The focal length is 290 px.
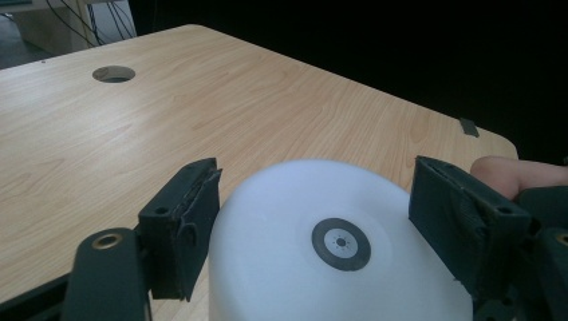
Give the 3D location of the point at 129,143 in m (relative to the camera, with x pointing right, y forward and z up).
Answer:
(-0.151, 0.282, 0.017)

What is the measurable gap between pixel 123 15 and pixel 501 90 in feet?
5.393

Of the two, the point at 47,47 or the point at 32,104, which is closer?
the point at 32,104

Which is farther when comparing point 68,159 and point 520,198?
point 68,159

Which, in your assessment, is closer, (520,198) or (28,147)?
(520,198)

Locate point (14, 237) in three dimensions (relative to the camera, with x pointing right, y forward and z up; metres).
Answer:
(-0.182, 0.194, -0.052)

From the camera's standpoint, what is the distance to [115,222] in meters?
0.216

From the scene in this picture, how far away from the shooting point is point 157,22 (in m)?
1.222

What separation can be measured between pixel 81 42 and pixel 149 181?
1537 mm

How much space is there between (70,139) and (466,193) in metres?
0.319

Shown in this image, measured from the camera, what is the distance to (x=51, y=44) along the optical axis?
1475mm

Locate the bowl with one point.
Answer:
[335, 221]

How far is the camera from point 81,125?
0.953 feet

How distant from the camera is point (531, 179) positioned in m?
0.133

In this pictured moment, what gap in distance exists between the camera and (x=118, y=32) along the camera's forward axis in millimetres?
1545

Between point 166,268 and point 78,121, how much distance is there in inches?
11.77

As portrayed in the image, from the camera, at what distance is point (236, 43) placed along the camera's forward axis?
53.0cm

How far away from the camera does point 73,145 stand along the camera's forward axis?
26.7 cm
